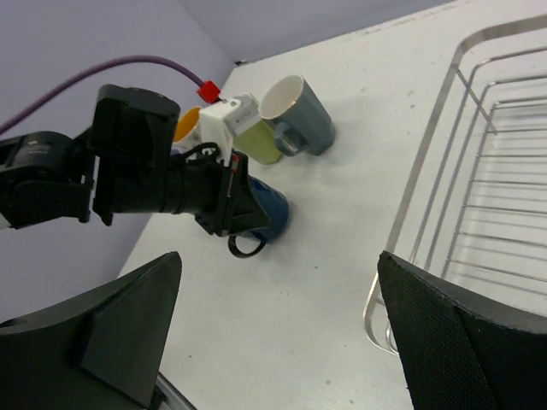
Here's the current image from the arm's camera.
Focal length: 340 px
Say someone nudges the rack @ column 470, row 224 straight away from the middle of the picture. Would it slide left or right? right
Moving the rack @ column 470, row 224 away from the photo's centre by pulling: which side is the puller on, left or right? right
